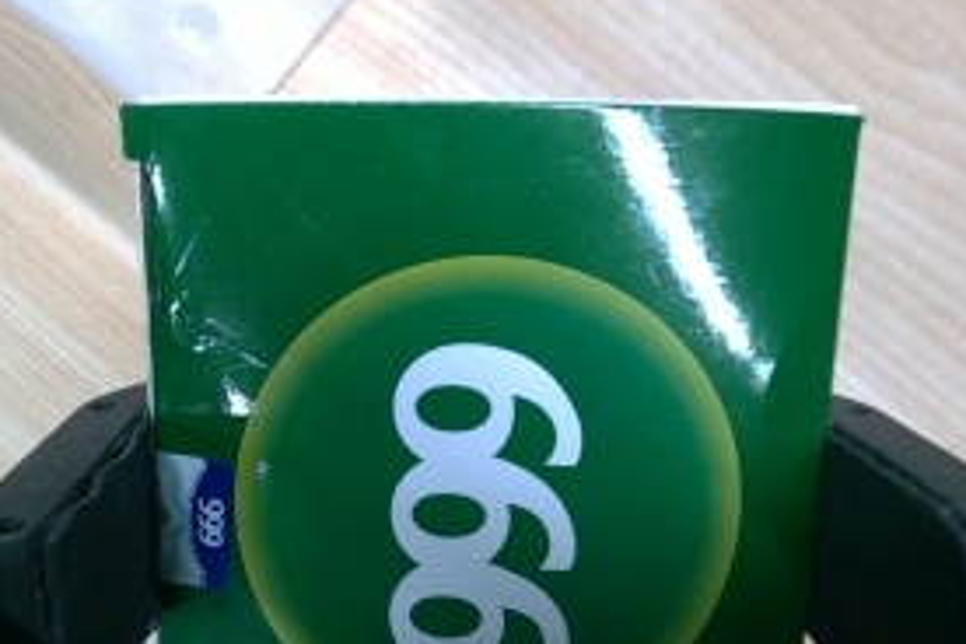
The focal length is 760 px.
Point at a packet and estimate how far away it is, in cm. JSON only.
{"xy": [495, 295], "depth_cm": 7.9}
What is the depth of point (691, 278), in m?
0.078
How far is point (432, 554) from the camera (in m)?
0.083
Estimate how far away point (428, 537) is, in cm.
8.3
